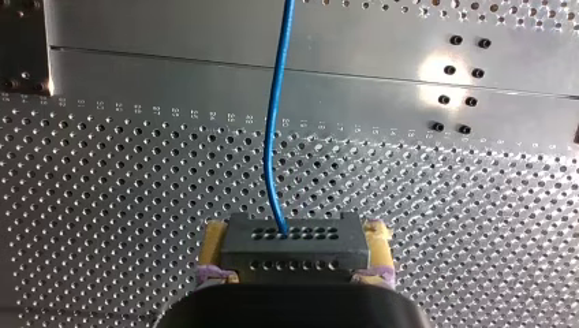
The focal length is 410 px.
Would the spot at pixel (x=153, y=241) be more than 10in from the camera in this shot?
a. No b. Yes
b
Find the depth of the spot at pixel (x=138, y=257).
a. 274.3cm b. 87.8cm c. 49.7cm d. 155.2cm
c
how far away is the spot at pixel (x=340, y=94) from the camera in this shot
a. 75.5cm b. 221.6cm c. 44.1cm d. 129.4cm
c
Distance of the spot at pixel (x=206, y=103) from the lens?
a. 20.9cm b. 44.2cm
b
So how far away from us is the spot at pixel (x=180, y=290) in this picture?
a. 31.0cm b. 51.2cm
b
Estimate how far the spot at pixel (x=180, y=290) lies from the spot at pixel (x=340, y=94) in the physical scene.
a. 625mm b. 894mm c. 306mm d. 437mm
c
